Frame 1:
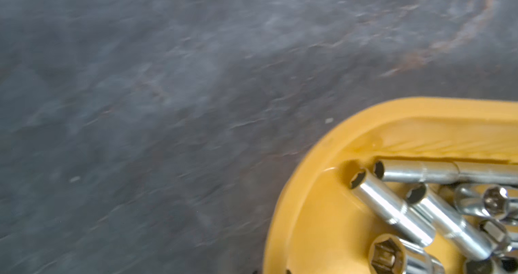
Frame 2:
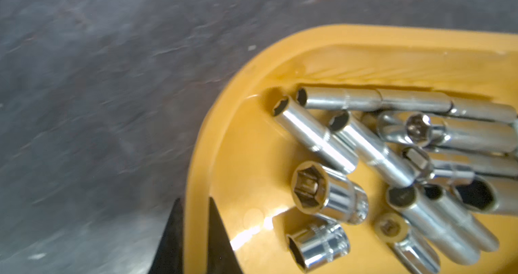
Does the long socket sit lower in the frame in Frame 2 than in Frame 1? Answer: no
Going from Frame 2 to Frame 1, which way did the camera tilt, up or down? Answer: up
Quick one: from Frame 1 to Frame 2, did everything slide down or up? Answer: up
